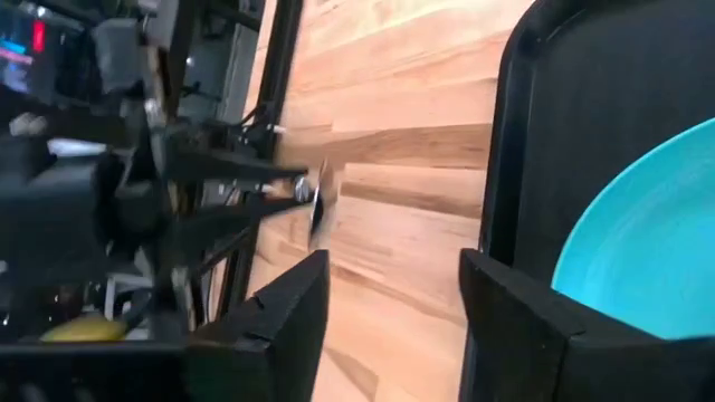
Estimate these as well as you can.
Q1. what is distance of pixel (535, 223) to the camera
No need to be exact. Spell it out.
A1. Eleven inches

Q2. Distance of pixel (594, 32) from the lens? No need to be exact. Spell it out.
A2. Eleven inches

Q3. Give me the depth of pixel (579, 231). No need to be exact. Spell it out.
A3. Nine inches

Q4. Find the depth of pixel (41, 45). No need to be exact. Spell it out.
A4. Thirty-three inches

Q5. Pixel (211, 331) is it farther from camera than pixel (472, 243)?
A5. No

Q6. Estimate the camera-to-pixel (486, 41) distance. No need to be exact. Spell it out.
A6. Fourteen inches

